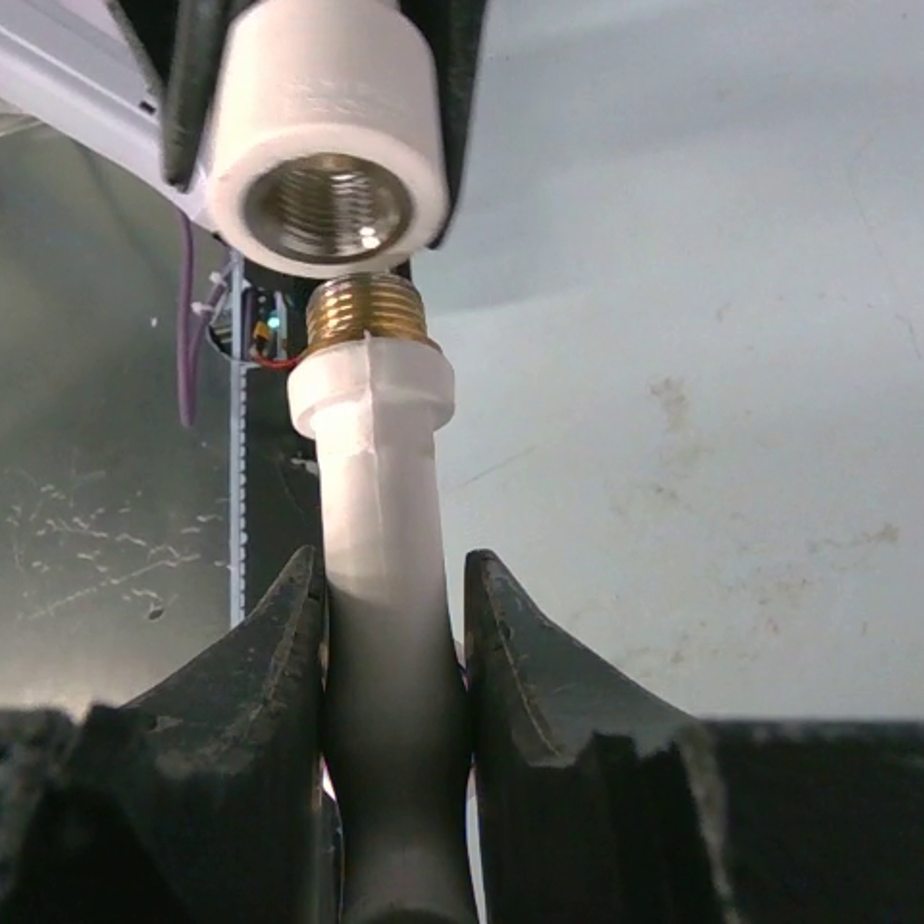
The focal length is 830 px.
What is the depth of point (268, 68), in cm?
12.0
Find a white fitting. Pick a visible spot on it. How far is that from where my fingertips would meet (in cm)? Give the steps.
Where the fingertips would meet: pixel (401, 563), depth ≈ 14.9 cm
White fitting: pixel (328, 81), depth ≈ 11.7 cm
Forward = object depth - fingertip depth = 11.7 - 14.9 = -3.2 cm
Right of the fingertips ≈ -1.0 cm
Down from the fingertips ≈ -7.2 cm
Total distance = √(forward² + right² + down²) = √((-3.2)² + (-1.0)² + (-7.2)²) = 7.9 cm
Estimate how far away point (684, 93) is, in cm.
59.8
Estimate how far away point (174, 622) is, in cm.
57.9
